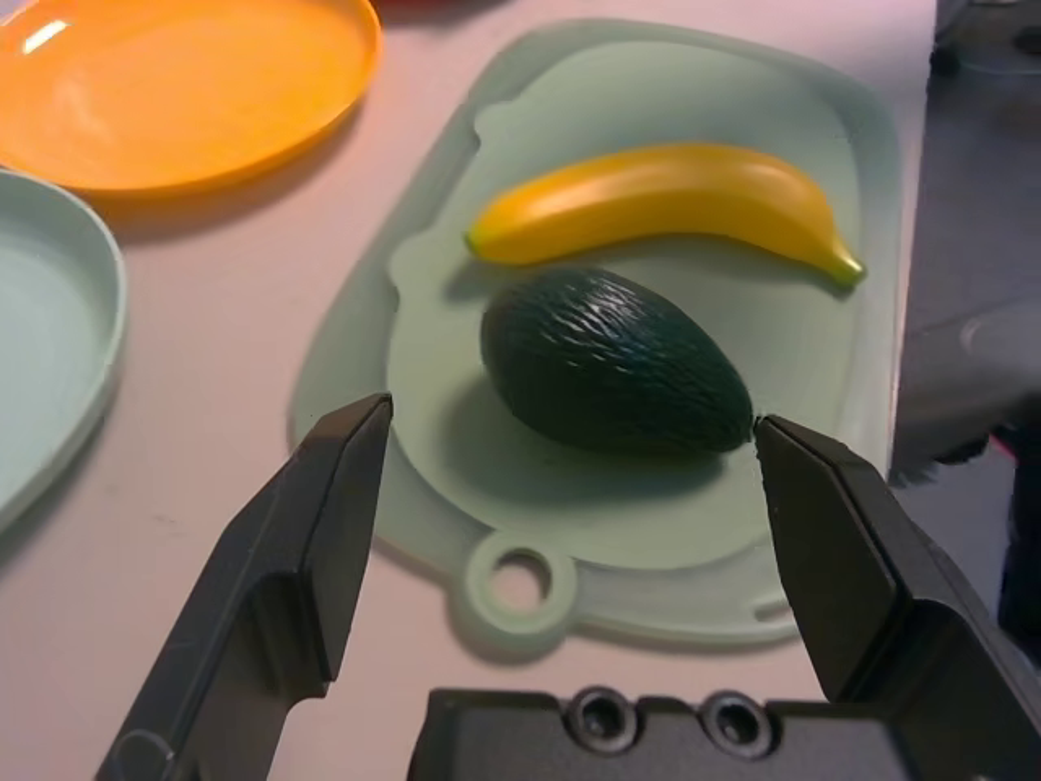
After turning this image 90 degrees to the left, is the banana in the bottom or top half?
Top.
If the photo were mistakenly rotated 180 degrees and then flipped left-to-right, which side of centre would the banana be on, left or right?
Right.
